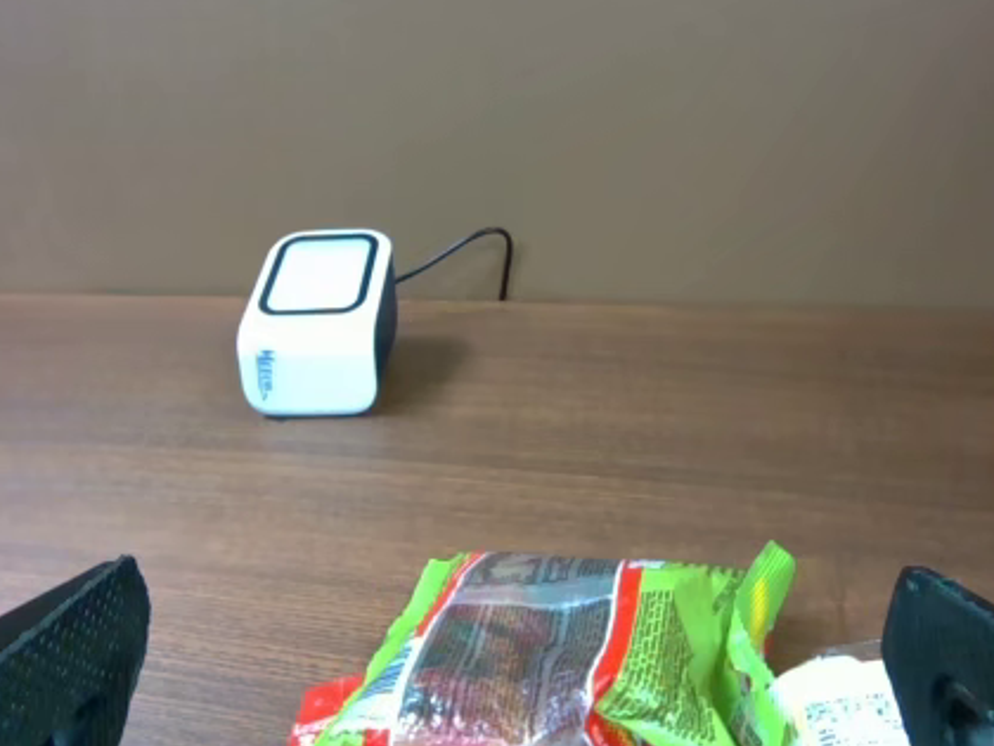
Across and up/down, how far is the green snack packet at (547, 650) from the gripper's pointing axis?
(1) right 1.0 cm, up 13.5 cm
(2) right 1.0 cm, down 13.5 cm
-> (2)
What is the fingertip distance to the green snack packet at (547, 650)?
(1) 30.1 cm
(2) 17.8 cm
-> (2)
